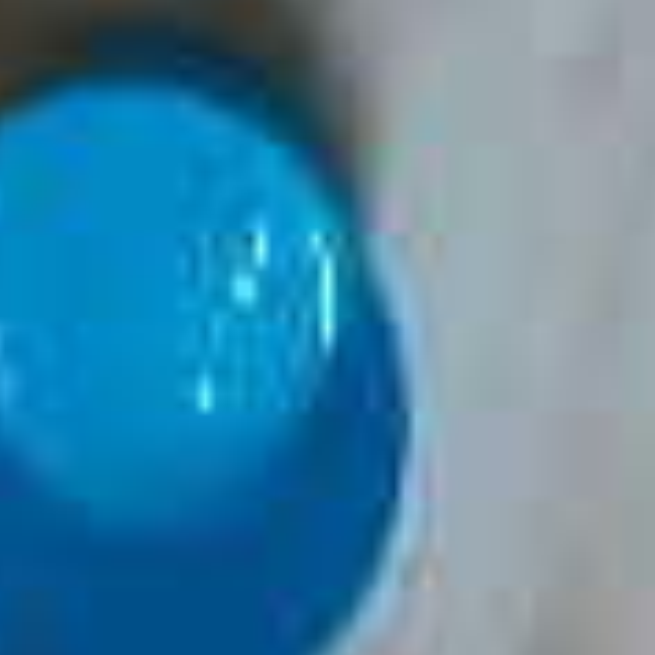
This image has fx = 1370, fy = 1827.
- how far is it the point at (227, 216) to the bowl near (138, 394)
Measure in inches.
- 1.8 inches
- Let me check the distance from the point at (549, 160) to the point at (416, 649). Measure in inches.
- 4.5 inches
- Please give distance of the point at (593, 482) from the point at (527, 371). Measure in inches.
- 1.2 inches
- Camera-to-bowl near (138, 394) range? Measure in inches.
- 14.1 inches
